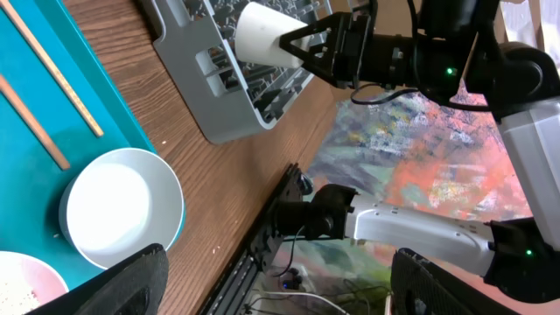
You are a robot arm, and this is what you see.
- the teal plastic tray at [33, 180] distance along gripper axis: 14.6 cm.
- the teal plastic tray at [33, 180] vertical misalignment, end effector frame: Down: 5.6 cm.
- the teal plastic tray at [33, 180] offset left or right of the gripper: Left: 22.1 cm.
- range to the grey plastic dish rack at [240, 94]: 37.8 cm.
